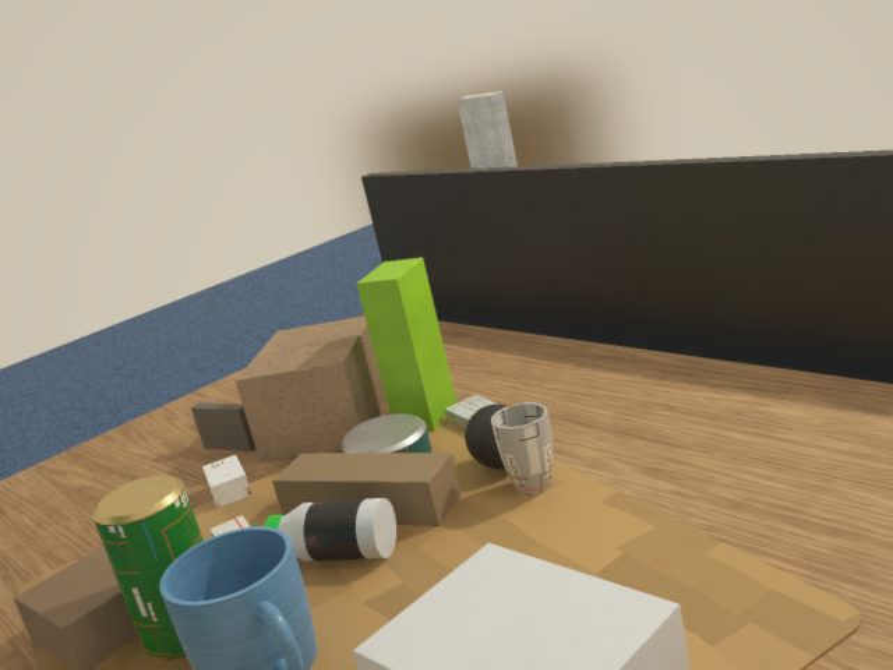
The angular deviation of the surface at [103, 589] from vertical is 90°.
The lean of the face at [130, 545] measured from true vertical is 0°.
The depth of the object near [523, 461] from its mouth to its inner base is 2.6 in.
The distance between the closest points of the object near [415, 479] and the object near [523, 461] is 1.6 in.
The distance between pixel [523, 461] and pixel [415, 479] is 3.6 in.
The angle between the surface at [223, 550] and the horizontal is 90°.
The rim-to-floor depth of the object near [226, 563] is 3.2 in.
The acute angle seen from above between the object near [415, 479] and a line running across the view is 23°.
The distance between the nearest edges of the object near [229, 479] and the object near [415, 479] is 2.6 in.
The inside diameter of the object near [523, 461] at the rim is 1.7 in.
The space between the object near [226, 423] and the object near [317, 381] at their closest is 0.7 in.
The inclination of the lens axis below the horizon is 19°.
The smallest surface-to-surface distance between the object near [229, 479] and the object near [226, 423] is 2.4 in.
